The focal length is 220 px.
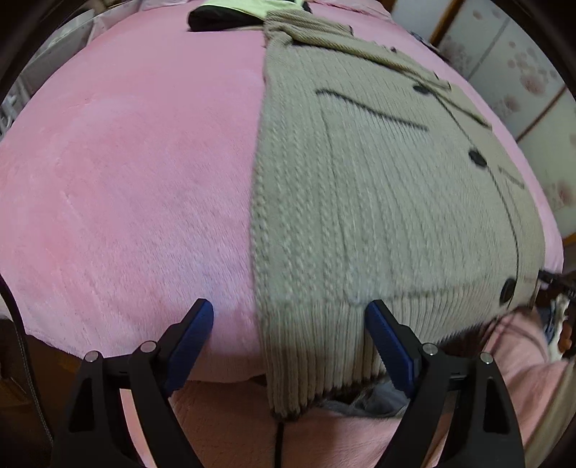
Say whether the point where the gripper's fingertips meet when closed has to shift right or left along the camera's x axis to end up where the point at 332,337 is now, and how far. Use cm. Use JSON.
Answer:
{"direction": "right", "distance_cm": 2.4}

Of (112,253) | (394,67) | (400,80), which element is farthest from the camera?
(394,67)

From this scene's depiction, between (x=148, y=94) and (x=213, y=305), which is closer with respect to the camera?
(x=213, y=305)

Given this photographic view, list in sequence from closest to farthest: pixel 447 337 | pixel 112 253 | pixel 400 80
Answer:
pixel 112 253
pixel 447 337
pixel 400 80

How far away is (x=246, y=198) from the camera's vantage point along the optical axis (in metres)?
0.13

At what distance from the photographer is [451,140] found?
0.628 ft

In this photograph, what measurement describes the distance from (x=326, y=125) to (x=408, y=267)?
12.2cm

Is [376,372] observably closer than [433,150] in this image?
Yes

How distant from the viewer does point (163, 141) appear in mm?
137

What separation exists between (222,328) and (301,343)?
4.0 centimetres

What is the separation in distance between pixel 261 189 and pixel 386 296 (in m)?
0.09

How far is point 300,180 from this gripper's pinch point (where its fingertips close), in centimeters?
7.4

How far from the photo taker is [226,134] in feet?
0.48

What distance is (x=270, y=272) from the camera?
110 millimetres

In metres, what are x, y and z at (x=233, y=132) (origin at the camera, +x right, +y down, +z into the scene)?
(-0.040, -0.084, 0.148)

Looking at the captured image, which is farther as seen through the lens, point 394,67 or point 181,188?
point 394,67

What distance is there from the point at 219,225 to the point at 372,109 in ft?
0.60

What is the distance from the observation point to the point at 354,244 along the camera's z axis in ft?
0.39

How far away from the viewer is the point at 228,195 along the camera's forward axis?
125 mm

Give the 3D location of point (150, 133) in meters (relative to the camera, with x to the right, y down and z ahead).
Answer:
(-0.110, -0.090, 0.138)

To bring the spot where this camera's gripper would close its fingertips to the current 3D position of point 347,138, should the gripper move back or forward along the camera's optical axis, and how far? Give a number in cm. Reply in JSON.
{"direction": "forward", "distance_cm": 2.3}

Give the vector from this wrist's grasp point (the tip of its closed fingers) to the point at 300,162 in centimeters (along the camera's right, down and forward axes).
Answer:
(0.9, -8.7, 0.6)

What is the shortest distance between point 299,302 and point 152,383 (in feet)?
0.24

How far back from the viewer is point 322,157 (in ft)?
0.46

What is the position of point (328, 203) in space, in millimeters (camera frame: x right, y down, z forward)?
(25, -24, 127)

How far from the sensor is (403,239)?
125 mm

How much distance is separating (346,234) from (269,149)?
0.249 feet
